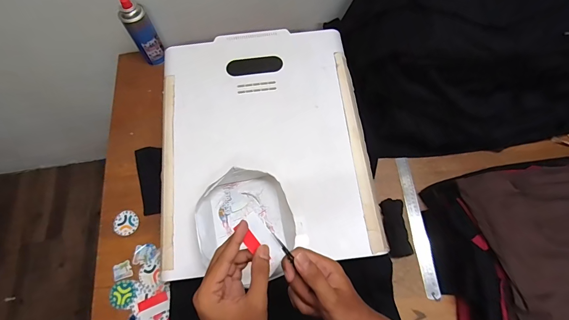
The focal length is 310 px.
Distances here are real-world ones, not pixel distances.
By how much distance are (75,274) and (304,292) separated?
1558mm

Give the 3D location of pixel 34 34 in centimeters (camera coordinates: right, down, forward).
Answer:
(-115.5, -58.2, 145.5)

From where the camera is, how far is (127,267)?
0.701m

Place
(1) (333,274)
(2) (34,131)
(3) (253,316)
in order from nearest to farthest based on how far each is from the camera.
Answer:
(3) (253,316)
(1) (333,274)
(2) (34,131)

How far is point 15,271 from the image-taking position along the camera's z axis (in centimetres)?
148.7

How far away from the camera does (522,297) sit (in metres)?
0.544

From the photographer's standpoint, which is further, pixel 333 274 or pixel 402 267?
pixel 402 267

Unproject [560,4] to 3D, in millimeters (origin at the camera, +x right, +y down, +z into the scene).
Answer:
(491, -277, 559)

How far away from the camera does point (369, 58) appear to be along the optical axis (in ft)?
2.238

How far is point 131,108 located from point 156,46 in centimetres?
18.4

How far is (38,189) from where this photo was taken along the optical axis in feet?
5.382

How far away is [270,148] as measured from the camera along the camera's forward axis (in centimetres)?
62.9

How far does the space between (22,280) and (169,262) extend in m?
1.415

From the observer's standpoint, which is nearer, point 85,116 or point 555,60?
point 555,60

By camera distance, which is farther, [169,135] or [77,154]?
[77,154]

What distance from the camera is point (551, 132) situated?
75.3 centimetres

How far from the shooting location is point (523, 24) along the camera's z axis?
57.9cm

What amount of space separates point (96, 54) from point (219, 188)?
1.450m

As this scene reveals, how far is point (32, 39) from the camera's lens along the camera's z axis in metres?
1.454

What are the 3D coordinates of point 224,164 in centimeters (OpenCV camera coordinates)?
(-11.8, 1.0, 62.2)

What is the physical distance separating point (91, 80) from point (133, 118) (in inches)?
41.21

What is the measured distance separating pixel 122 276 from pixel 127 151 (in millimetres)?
304

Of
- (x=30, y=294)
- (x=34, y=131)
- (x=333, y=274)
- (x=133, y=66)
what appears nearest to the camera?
(x=333, y=274)
